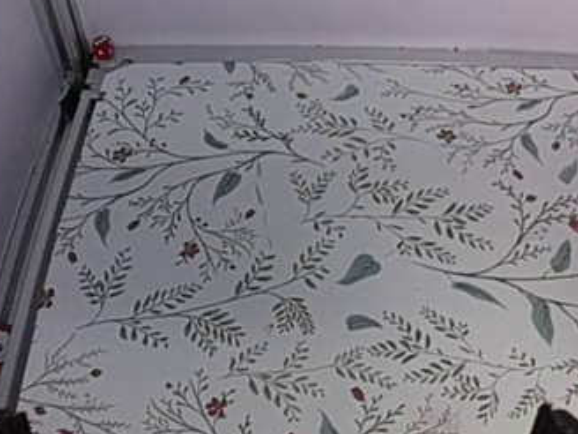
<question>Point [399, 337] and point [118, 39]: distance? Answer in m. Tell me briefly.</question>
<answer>I'd say 0.384 metres.</answer>
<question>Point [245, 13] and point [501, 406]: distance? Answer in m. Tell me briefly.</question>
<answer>I'd say 0.391 metres.</answer>
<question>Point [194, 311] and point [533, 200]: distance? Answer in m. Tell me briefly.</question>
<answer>I'd say 0.261 metres.</answer>
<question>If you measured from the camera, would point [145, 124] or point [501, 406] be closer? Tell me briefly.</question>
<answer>Point [501, 406] is the nearer one.</answer>
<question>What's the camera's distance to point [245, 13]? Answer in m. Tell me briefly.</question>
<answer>It's 0.523 metres away.</answer>
